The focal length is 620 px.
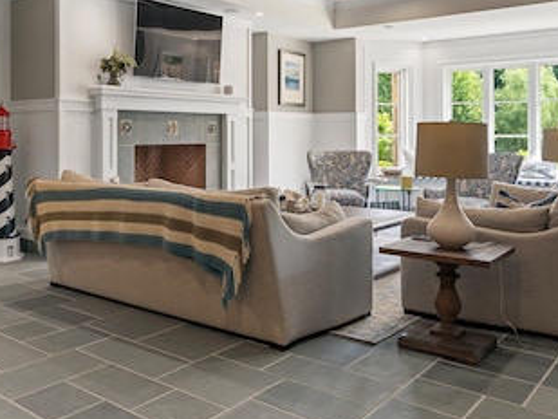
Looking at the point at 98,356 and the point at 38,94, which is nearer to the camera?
the point at 98,356

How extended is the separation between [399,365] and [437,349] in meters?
0.28

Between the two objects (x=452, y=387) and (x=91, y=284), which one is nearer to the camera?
(x=452, y=387)

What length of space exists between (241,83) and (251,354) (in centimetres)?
498

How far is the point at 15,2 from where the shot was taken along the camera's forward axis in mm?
5742

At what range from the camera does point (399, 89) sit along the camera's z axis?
33.7 ft

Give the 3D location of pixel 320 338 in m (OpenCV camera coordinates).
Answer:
(0.20, 0.71, 3.73)

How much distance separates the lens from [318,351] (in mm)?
3527

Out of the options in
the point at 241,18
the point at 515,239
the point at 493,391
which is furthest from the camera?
the point at 241,18

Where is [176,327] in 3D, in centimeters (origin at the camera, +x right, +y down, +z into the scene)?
(-63, 70, 381)

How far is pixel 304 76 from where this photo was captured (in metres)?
9.42

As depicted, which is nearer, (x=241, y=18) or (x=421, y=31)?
(x=241, y=18)

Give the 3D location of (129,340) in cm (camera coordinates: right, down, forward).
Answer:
(-85, 73, 353)

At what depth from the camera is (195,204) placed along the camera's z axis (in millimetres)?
3522

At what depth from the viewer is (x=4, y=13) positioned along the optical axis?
5.75 m

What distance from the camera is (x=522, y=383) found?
10.8ft

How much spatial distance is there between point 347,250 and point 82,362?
65.5 inches

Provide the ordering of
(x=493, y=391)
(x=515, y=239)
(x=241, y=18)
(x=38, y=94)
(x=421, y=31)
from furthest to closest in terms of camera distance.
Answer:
(x=421, y=31)
(x=241, y=18)
(x=38, y=94)
(x=515, y=239)
(x=493, y=391)

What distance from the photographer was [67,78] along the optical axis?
18.2 feet

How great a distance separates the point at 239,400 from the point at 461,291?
1785 millimetres

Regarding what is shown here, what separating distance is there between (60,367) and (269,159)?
19.5ft

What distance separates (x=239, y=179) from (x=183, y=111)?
1.39 m

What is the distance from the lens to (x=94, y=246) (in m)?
4.24
